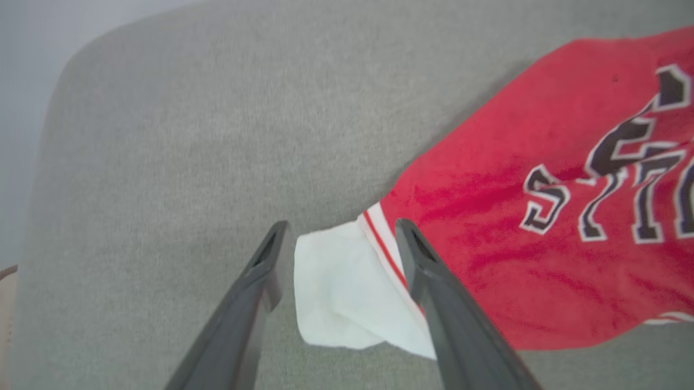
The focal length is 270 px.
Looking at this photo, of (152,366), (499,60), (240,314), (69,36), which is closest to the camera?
(240,314)

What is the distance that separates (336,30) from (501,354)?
11.18 inches

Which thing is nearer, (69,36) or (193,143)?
(193,143)

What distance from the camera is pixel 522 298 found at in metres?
0.160

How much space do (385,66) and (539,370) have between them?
25.9 cm

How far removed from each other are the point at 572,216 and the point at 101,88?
44.1 cm

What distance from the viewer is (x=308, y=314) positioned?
0.185 m

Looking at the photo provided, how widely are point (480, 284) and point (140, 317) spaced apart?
0.247 metres

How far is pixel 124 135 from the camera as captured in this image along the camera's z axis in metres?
0.243

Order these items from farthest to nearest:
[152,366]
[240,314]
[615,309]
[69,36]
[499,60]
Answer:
[69,36], [499,60], [152,366], [615,309], [240,314]

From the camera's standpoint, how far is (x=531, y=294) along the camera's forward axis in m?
0.160

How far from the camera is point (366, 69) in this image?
9.10 inches

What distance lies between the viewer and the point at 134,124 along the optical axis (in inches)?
9.66

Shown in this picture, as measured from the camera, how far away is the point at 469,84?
0.218 meters

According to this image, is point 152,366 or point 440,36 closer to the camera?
point 152,366

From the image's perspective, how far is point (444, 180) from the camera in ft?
0.580

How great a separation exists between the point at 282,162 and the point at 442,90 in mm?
144

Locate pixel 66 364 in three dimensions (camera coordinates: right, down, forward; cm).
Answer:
(-22.7, 12.8, 20.0)

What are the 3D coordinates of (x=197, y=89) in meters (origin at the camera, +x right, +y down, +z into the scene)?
(-0.141, -0.112, 0.246)

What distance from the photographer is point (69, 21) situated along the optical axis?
39.3 cm

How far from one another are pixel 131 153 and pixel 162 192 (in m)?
0.058

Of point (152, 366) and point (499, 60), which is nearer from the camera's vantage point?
point (152, 366)

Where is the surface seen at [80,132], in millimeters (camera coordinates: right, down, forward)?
(-271, -77, 257)
